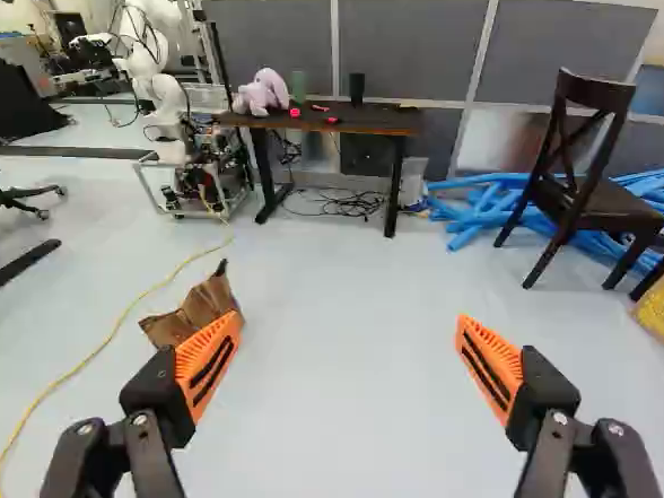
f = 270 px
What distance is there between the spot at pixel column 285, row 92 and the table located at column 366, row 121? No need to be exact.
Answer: 49 centimeters.
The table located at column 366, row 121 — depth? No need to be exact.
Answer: 146 centimeters.
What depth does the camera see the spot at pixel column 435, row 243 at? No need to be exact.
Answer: 162 centimeters.
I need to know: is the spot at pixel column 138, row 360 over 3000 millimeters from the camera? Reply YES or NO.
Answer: NO.
